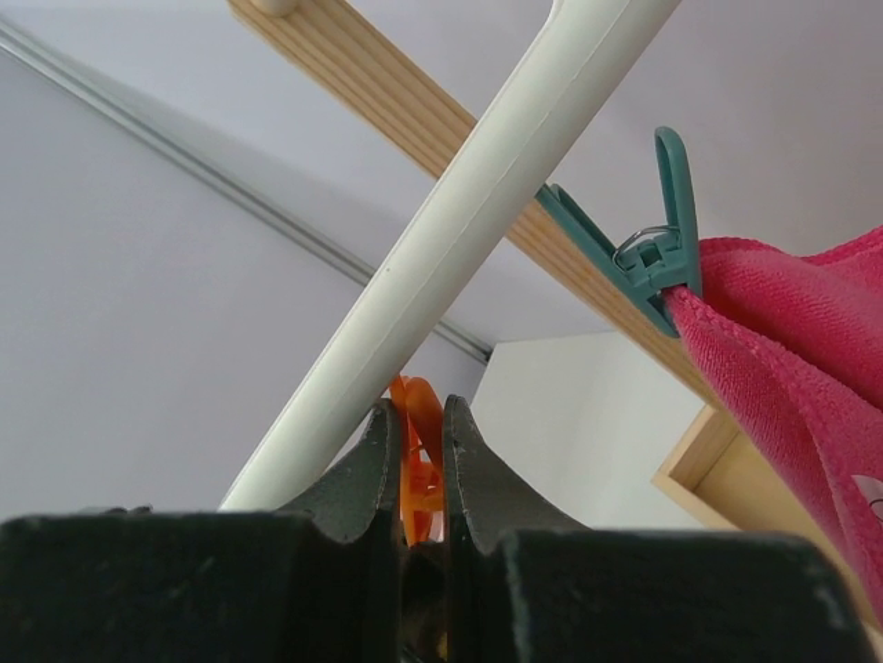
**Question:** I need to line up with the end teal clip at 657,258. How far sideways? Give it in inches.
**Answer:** I need to move sideways to line up with the end teal clip at 657,258, and the move is 2.3 inches to the right.

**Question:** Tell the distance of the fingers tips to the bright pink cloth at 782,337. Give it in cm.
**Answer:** The distance separating the bright pink cloth at 782,337 from the fingertips is 9.1 centimetres.

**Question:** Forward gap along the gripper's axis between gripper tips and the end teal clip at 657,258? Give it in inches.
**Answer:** The approach-axis offset between the TCP and the end teal clip at 657,258 is 0.9 inches.

